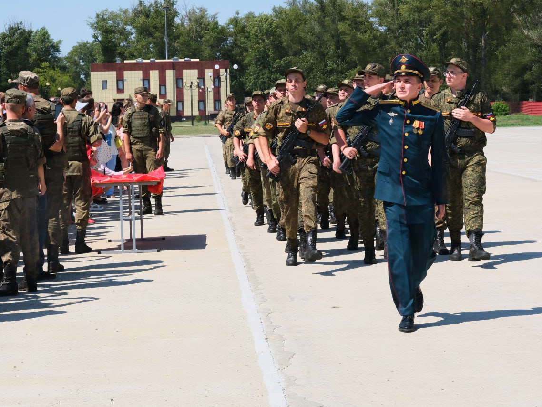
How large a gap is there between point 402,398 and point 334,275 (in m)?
4.26

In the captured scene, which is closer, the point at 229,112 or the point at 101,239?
the point at 101,239

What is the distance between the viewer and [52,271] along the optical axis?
1016 centimetres

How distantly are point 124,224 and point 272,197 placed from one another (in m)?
3.67

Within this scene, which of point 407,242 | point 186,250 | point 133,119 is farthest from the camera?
point 133,119

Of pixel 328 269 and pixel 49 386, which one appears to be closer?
pixel 49 386

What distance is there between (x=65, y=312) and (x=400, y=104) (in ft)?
11.3

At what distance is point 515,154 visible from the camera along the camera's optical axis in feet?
97.7

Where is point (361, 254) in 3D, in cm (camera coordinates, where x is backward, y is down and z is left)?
(-1098, 62, -110)

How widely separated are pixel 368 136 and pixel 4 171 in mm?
3992

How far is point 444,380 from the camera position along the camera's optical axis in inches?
221

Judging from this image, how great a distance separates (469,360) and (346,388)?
3.34 ft

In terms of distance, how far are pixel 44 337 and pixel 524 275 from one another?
485 cm

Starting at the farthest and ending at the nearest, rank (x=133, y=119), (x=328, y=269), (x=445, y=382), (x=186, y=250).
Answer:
(x=133, y=119)
(x=186, y=250)
(x=328, y=269)
(x=445, y=382)

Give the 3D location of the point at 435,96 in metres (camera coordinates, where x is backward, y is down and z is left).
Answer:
(-10.39, -1.24, -1.90)

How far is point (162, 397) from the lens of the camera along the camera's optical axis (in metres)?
5.40

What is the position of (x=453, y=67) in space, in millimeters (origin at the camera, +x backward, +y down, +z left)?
(-10001, -1508, -2034)

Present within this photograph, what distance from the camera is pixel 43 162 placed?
8.97 m

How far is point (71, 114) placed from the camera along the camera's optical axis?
11.5m

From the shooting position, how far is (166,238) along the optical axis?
12.9m

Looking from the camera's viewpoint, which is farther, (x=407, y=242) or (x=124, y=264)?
(x=124, y=264)

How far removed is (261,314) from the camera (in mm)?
7703

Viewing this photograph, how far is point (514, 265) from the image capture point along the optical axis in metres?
9.80
